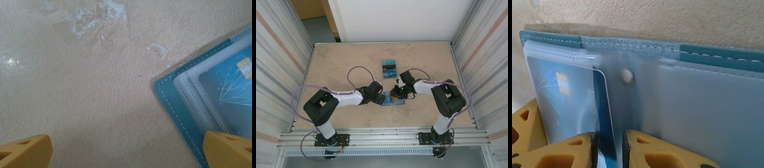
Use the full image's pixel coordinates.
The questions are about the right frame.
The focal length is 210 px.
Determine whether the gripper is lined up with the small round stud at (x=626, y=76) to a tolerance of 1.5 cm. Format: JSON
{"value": false}

